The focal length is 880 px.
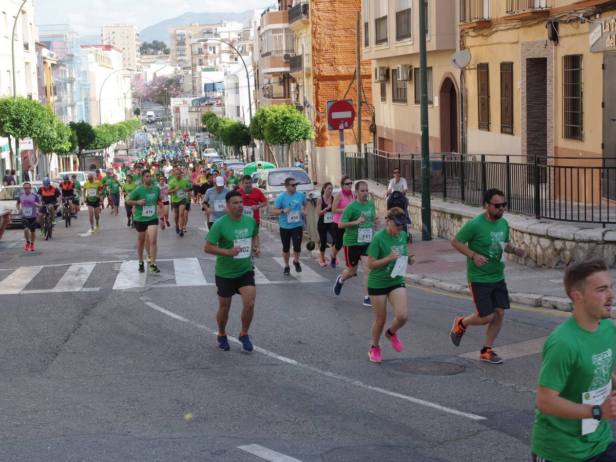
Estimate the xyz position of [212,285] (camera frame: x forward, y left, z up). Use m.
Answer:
(14.48, 1.58, -0.90)

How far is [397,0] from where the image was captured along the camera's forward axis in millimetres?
29768

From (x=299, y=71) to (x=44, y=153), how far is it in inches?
696

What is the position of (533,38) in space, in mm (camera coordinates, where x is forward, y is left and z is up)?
(20508, -5281, 4522)

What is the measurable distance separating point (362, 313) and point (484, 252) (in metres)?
3.36

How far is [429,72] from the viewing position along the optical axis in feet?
97.8

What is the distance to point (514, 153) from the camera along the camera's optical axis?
2215 centimetres

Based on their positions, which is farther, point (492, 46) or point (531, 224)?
point (492, 46)

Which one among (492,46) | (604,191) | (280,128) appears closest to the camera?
(604,191)

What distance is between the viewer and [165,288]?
14.2 m

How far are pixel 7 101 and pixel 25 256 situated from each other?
25.3m

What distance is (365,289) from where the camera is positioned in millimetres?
12676

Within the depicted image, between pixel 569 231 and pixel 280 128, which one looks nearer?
pixel 569 231

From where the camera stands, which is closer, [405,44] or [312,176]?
[405,44]

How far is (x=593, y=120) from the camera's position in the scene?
17803mm

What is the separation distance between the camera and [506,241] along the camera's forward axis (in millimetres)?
8851

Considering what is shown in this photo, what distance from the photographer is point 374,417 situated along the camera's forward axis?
7.17 m

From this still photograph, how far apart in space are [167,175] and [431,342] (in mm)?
47921

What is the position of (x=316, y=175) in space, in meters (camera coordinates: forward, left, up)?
(54.72, -0.56, 3.48)

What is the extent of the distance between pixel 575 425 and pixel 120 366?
19.9 ft

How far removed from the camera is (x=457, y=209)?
18205mm

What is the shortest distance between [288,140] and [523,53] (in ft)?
111

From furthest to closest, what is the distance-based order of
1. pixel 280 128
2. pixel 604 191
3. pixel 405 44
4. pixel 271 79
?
1. pixel 271 79
2. pixel 280 128
3. pixel 405 44
4. pixel 604 191
